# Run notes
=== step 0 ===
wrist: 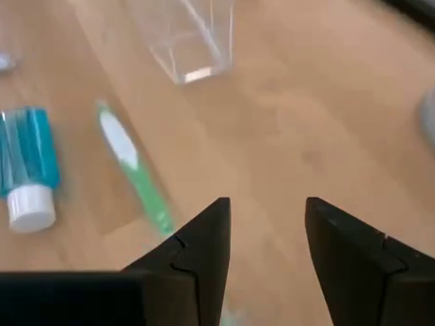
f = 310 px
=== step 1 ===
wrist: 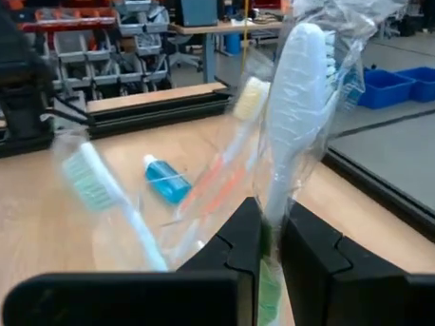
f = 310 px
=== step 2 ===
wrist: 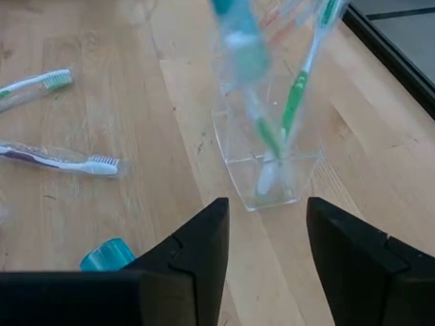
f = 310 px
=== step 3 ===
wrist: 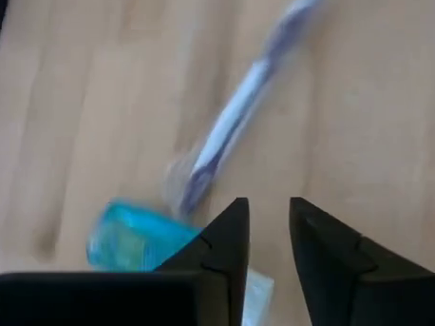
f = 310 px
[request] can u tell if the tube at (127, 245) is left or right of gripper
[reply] Left.
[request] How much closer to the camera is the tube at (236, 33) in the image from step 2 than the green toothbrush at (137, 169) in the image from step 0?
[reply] 0.028 metres.
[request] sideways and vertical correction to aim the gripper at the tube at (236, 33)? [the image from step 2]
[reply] 0.012 metres left, then 0.060 metres up.
